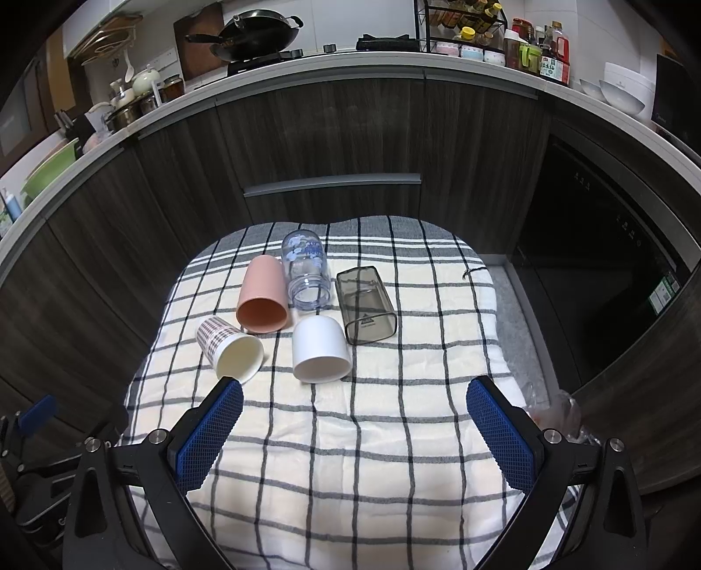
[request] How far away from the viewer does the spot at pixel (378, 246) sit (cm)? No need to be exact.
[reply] The camera is 49 centimeters from the spot at pixel (378, 246).
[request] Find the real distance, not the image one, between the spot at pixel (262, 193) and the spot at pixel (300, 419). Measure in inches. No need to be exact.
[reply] Estimated: 30 inches.
